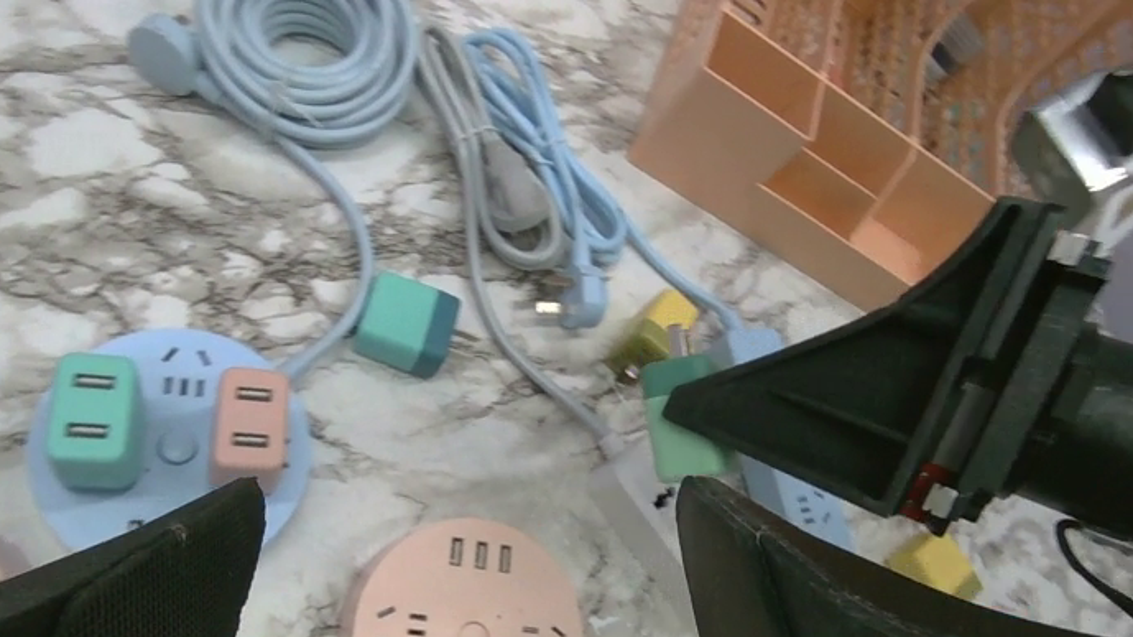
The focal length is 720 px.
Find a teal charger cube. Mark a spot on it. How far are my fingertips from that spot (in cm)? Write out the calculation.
Where the fingertips would meet: pixel (469, 492), depth ≈ 14.9 cm
Teal charger cube: pixel (403, 336), depth ≈ 35.3 cm
Forward = object depth - fingertip depth = 35.3 - 14.9 = 20.4 cm
Right of the fingertips ≈ -4.3 cm
Down from the fingertips ≈ -5.2 cm
Straight-line distance = √(forward² + right² + down²) = √(20.4² + (-4.3)² + (-5.2)²) = 21.5 cm
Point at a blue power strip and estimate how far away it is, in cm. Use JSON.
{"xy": [181, 358], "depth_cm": 30.7}
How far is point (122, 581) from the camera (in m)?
0.093
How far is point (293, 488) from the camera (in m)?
0.305
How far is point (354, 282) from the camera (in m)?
0.382
